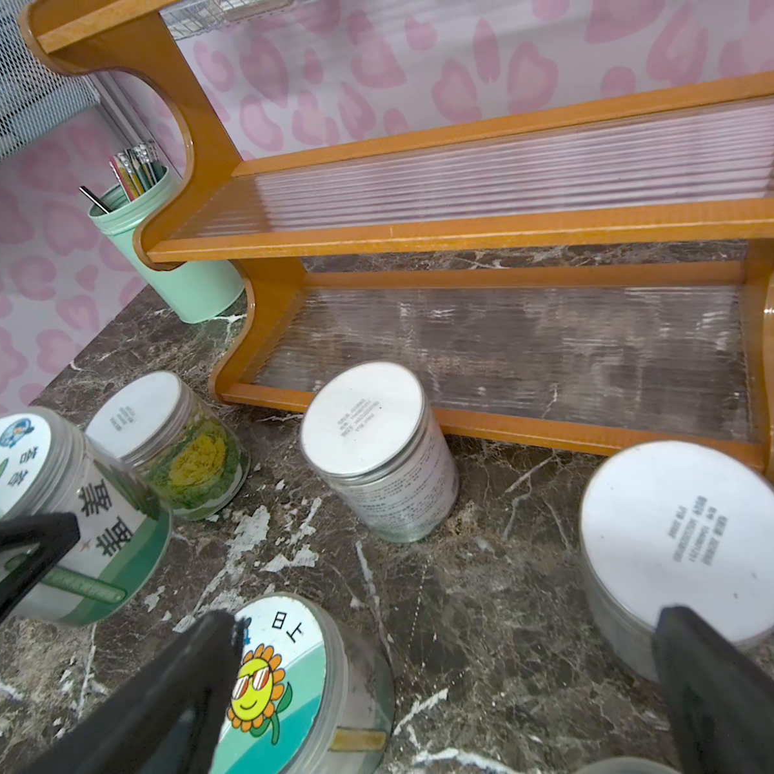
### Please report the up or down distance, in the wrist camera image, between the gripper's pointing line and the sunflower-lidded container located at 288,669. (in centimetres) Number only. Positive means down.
12.0

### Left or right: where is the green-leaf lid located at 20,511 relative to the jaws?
left

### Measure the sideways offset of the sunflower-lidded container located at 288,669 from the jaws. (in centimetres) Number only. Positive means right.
-7.5

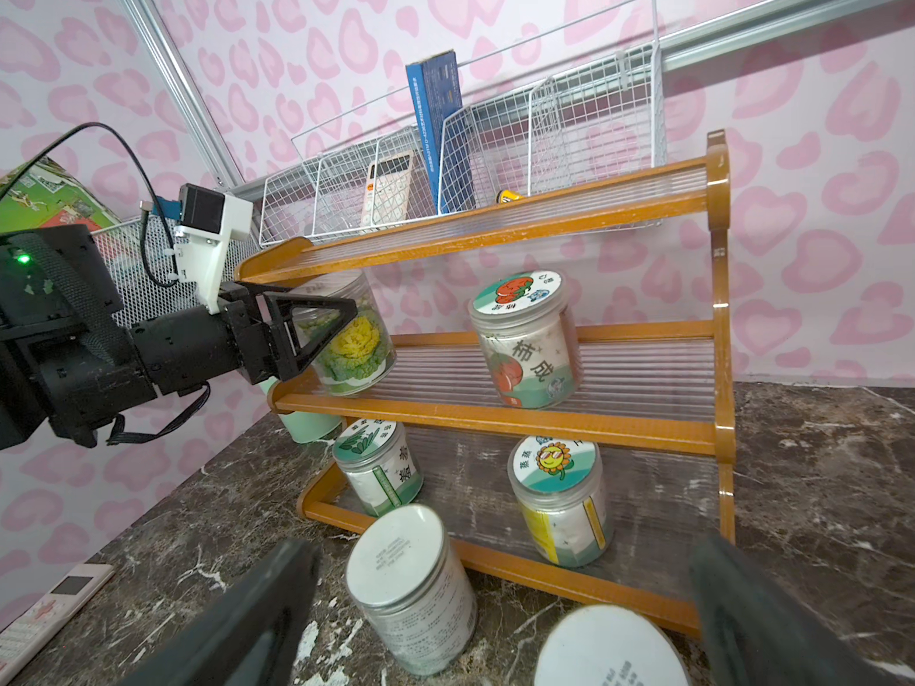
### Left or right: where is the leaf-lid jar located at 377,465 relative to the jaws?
left

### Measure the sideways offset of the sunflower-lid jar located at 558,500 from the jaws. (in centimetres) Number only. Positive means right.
4.8

